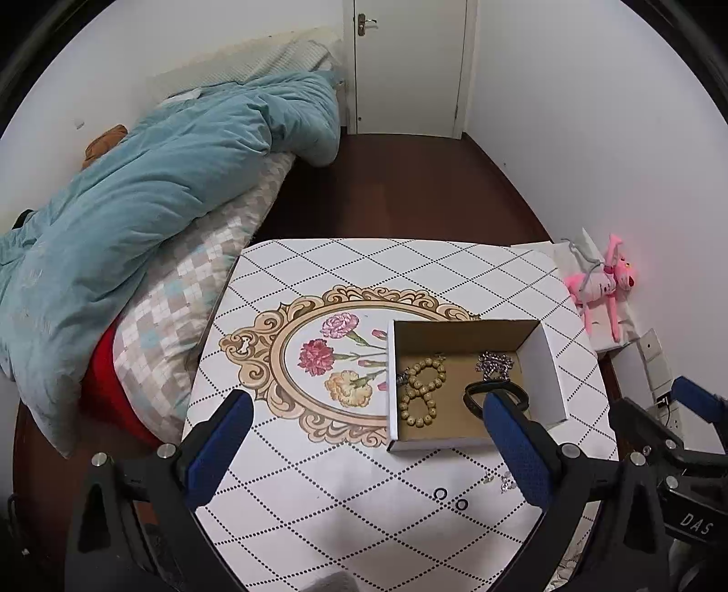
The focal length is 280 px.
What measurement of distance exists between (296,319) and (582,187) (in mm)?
1116

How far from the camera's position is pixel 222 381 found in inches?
12.04

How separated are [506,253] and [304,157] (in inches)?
30.83

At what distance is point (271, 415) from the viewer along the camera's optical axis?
286 mm

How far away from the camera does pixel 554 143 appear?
853 millimetres

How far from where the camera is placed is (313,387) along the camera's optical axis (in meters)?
0.307

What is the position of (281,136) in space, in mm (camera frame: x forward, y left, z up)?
(623, 229, 464)

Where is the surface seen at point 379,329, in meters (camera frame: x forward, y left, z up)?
(0.352, -0.016, -0.026)

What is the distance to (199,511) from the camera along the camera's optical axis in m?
0.208

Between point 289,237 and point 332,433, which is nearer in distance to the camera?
point 332,433

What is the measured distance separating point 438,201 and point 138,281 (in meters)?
1.330

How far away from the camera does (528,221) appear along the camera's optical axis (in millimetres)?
1211

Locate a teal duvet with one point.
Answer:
[137, 191]

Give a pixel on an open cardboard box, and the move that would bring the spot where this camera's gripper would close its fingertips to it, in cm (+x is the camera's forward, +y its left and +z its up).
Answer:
(548, 383), offset (11.7, -19.7, -4.5)

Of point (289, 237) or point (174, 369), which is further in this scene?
point (289, 237)

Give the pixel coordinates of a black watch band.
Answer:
(477, 389)

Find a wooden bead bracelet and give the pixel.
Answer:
[421, 387]

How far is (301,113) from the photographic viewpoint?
0.661 metres

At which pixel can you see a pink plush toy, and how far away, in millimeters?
[601, 283], 626 millimeters

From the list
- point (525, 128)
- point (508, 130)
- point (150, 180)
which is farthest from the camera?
point (508, 130)

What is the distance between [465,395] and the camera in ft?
0.939

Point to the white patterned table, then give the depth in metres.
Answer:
(364,264), 0.419 metres

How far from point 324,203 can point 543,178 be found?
3.549 ft
